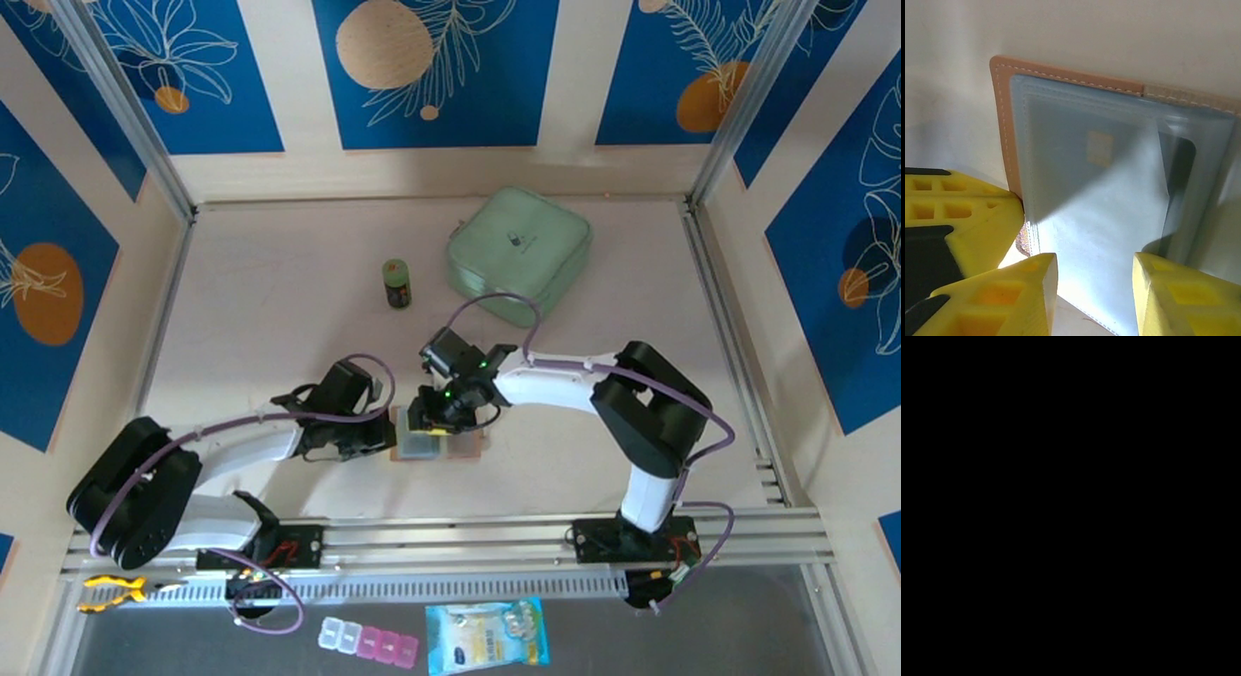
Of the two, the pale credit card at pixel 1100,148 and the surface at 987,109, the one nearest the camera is the pale credit card at pixel 1100,148.
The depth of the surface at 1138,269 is 8.2 centimetres.
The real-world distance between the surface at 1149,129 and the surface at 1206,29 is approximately 2.7 centimetres.
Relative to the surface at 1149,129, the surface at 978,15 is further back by 3.6 centimetres.
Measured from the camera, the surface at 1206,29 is 6.2 centimetres away.
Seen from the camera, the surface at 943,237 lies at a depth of 9.8 centimetres.
